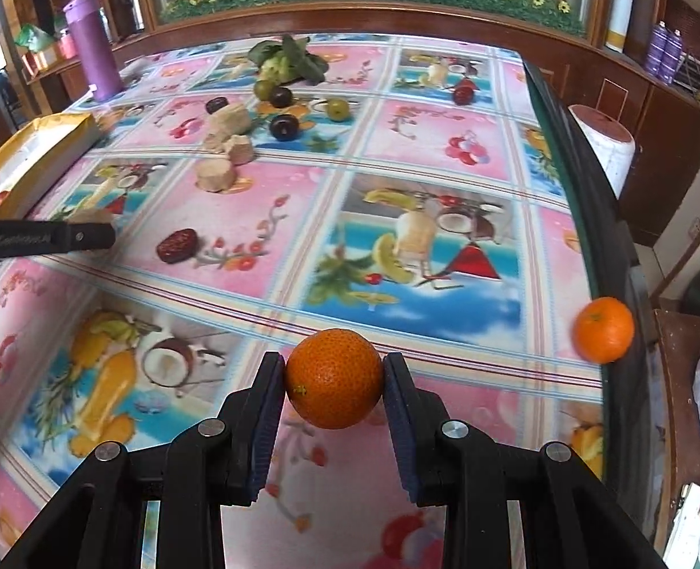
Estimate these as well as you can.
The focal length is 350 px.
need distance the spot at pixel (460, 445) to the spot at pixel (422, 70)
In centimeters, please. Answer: roughly 45.3 centimeters
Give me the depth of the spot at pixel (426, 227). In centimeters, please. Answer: roughly 22.3 centimeters
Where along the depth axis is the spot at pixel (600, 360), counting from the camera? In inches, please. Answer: roughly 5.8 inches
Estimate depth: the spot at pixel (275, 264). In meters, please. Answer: roughly 0.208 meters
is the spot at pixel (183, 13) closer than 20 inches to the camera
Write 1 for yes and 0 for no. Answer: 0
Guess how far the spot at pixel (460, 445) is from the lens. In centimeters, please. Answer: roughly 6.8 centimeters
